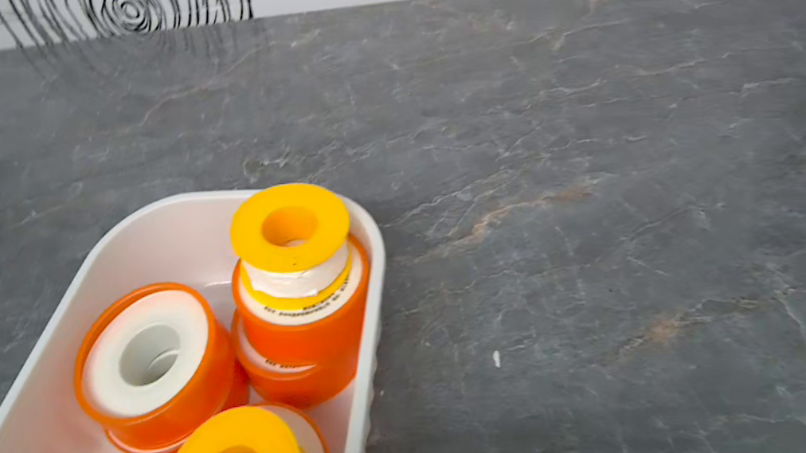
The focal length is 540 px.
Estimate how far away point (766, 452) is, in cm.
23.1
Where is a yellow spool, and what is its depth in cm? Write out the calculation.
Pixel: (290, 225)
Edge pixels: (230, 228), (349, 228)
Span in the image = 349 - 230 = 119 px
Actual span: about 5.8 cm
Depth = focal length * actual span / span in the image = 540 * 5.8 / 119 = 26.3 cm
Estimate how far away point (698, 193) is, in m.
0.33
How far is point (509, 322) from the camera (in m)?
0.29
